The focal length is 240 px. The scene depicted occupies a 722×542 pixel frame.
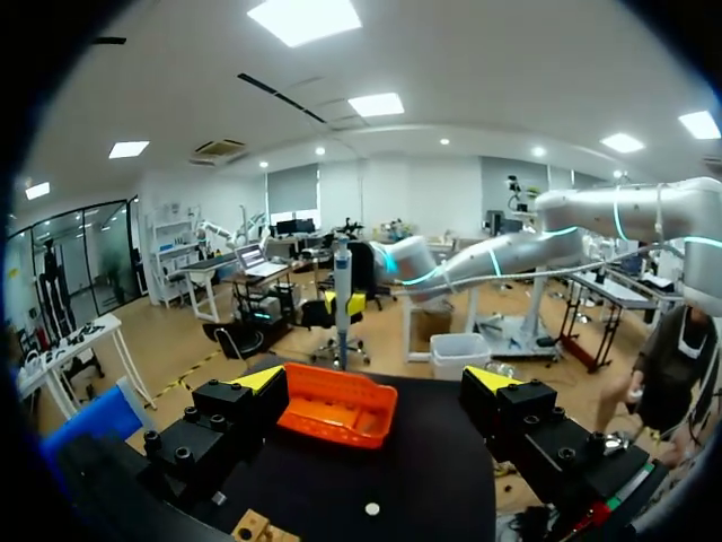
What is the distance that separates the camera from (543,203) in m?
0.40

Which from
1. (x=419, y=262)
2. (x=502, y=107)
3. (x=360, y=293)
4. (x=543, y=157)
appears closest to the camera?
(x=360, y=293)

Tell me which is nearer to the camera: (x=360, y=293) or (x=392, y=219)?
(x=360, y=293)

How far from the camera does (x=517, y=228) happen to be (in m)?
4.26

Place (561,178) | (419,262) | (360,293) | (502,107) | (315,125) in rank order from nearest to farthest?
(360,293) → (419,262) → (502,107) → (315,125) → (561,178)

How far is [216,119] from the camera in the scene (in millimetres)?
1937

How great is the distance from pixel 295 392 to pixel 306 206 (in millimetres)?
5620

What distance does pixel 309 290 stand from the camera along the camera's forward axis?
3.74 metres

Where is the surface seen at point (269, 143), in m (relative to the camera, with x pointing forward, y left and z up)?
(3.445, 1.835, 2.447)

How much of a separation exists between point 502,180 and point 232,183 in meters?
6.16

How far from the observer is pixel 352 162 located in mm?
4930

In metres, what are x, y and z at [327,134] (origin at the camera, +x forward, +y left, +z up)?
(3.293, 0.724, 2.373)

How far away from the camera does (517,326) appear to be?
2.11m

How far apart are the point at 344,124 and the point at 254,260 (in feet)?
8.22

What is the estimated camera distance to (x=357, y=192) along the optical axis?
5.12m

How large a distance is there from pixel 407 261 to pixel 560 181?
19.277ft

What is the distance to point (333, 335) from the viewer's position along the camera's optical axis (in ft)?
7.85

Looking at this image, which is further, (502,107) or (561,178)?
(561,178)

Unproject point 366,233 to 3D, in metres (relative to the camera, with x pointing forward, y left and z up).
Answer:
(5.257, 0.146, 1.087)

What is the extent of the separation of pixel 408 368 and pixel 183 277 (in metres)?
3.99

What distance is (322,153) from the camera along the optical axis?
4276mm

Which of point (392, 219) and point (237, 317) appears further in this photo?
point (392, 219)

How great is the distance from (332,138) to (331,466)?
4122 mm
